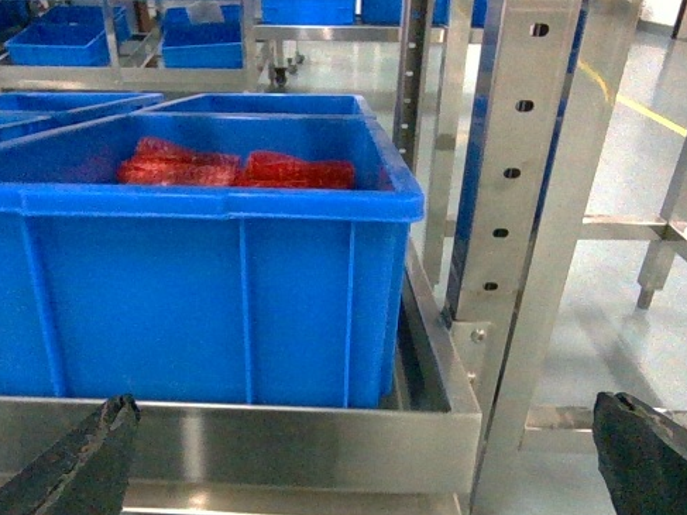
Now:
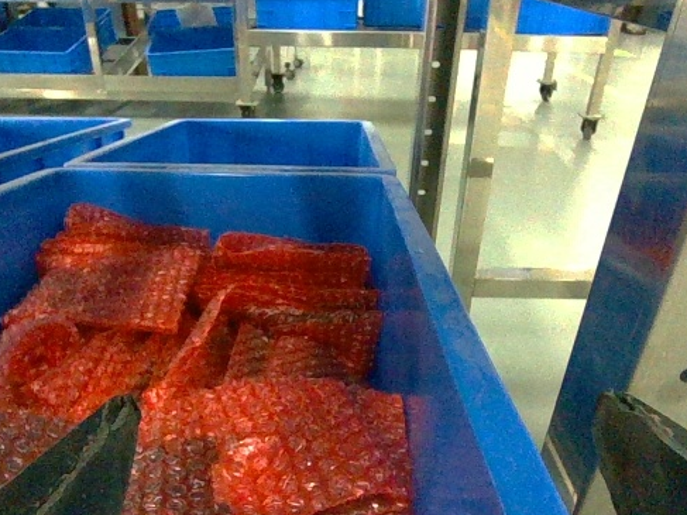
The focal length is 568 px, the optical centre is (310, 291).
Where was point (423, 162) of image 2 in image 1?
[403, 124]
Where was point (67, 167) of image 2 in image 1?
[135, 113]
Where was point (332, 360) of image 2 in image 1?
hidden
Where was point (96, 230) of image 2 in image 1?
[159, 155]
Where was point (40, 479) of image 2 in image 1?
on the gripper
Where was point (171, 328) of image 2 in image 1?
hidden
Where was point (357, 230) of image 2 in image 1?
[347, 159]
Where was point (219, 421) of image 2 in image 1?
hidden
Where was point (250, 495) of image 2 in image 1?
hidden
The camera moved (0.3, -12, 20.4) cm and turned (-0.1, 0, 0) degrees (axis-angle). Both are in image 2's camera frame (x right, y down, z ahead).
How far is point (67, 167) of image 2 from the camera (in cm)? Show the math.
Match in image 1: (135, 113)
Lens distortion: small
Without the rotation = (135, 113) rotated by (0.1, 0, 0) degrees = (135, 112)
Shift in x = 135 − 67 = 68 px
Pixels from centre = 135 − 310 = -175 px
Depth = (focal length × move right − pixels from centre × move ahead) / shift = (568 × 0.3 − (-175) × 20.4) / 68 = (170.4 − (-3570)) / 68 = 3740.4 / 68 = 55.0 cm
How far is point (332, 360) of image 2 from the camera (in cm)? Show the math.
Match in image 1: hidden, so can't triangulate
Estimated depth ≈ 44.2 cm
